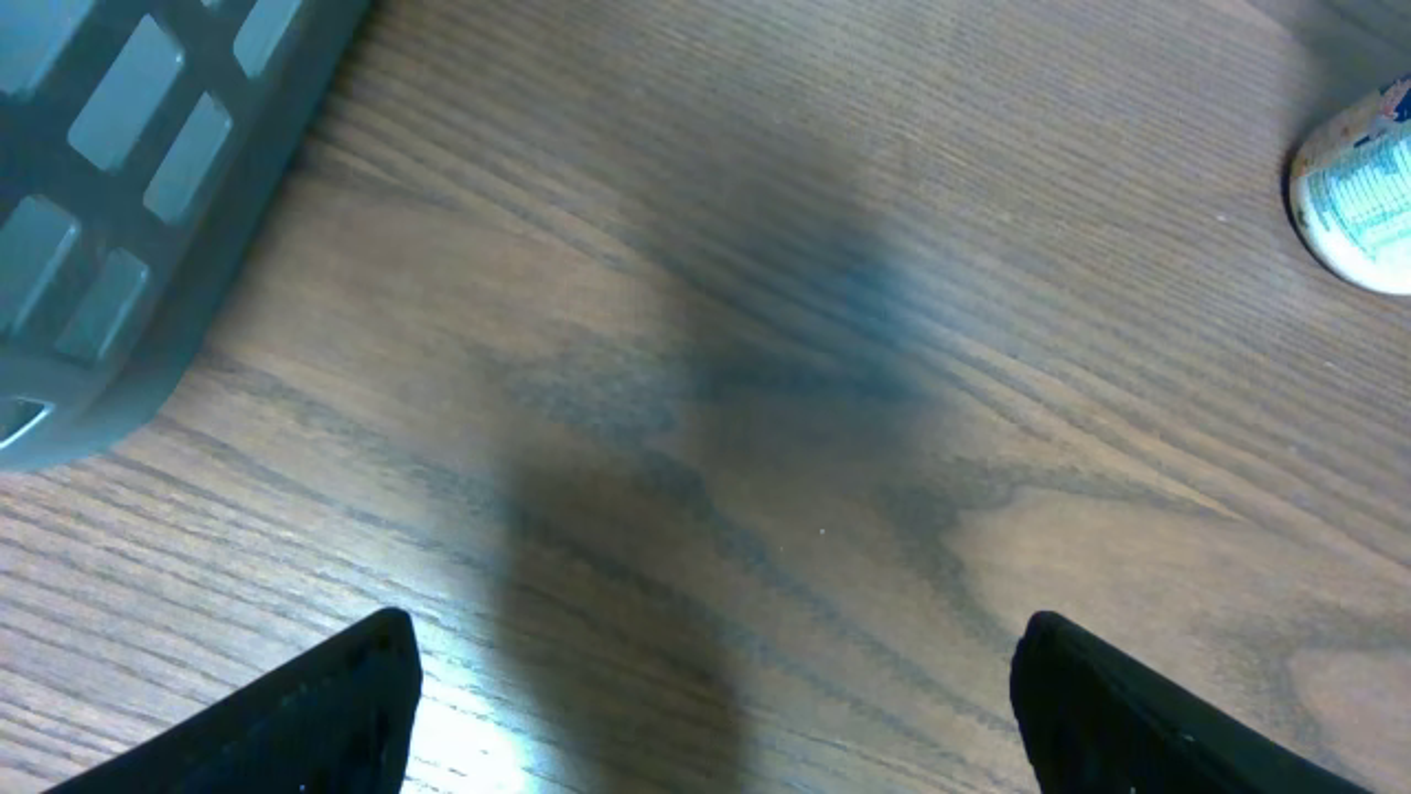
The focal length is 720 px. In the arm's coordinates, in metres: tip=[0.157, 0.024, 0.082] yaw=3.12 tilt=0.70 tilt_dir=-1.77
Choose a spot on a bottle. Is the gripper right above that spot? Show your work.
Bottle: pixel (1350, 168)
Going straight down, the gripper lands at: (652, 611)
Gap right in the picture: about 0.214 m
Gap up in the picture: about 0.135 m
Picture right, in the arm's axes = (cos(yaw), sin(yaw)) = (cos(3.12), sin(3.12)) = (-1.000, 0.022)
Picture up, in the arm's axes = (-sin(yaw), cos(yaw)) = (-0.022, -1.000)
Move = gap right * picture right + gap up * picture up = 0.214 * (-1.000, 0.022) + 0.135 * (-0.022, -1.000) = (-0.217, -0.130) m
Goal = tip + move = (0.157, 0.024) + (-0.217, -0.130) = (-0.060, -0.106) m
Distance to move = sqrt((-0.217)^2 + (-0.130)^2) = 0.253 m
Lined up (within 0.02 m)? 0.253 >= 0.02, so no
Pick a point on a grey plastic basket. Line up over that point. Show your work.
Grey plastic basket: pixel (159, 89)
Going straight down, the gripper lands at: (652, 611)
Gap right in the picture: about -0.099 m
Gap up in the picture: about 0.096 m
Picture right, in the arm's axes = (cos(yaw), sin(yaw)) = (cos(3.12), sin(3.12)) = (-1.000, 0.022)
Picture up, in the arm's axes = (-sin(yaw), cos(yaw)) = (-0.022, -1.000)
Move = gap right * picture right + gap up * picture up = -0.099 * (-1.000, 0.022) + 0.096 * (-0.022, -1.000) = (0.097, -0.098) m
Goal = tip + move = (0.157, 0.024) + (0.097, -0.098) = (0.254, -0.074) m
Distance to move = sqrt(0.097^2 + (-0.098)^2) = 0.138 m
Already lined up (within 0.02 m)? 0.138 >= 0.02, so no
